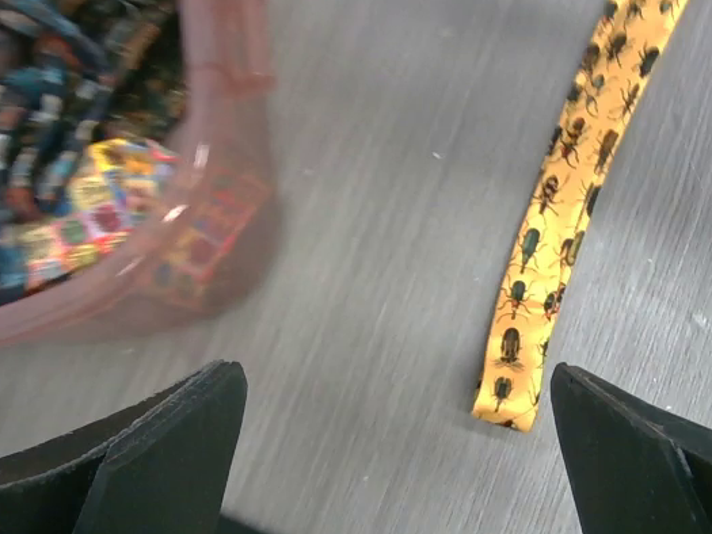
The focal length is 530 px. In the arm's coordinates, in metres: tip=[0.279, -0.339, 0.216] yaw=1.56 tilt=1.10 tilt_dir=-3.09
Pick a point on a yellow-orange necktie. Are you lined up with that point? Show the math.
Yellow-orange necktie: at (642, 10)
Where the gripper would land if it went straight down: (439, 406)
Gap right in the image: about 0.145 m
Gap up in the image: about 0.266 m
Image right, in the arm's axes = (cos(yaw), sin(yaw)) = (cos(1.56), sin(1.56)) = (0.011, 1.000)
Image up, in the arm's axes = (-sin(yaw), cos(yaw)) = (-1.000, 0.011)
Move = gap right * image right + gap up * image up = 0.145 * (0.011, 1.000) + 0.266 * (-1.000, 0.011) = (-0.264, 0.148) m
Goal = tip + move = (0.279, -0.339) + (-0.264, 0.148) = (0.015, -0.191) m
Distance to move = sqrt((-0.264)^2 + 0.148^2) = 0.303 m
Lined up (within 0.02 m)? 0.303 >= 0.02, so no
